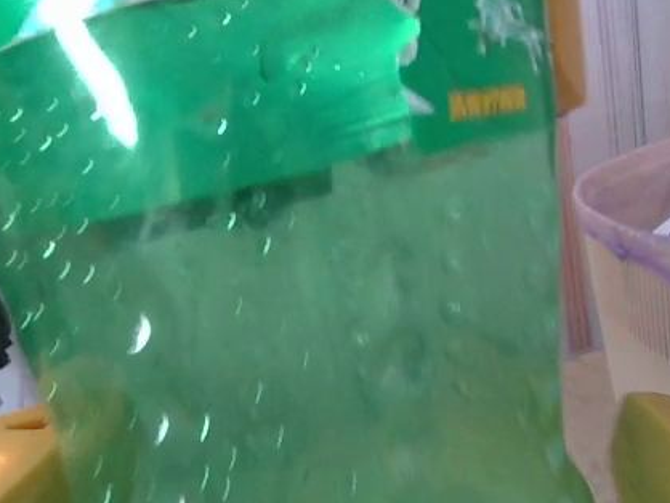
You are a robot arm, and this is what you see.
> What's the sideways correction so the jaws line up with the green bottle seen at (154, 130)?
19 millimeters to the left
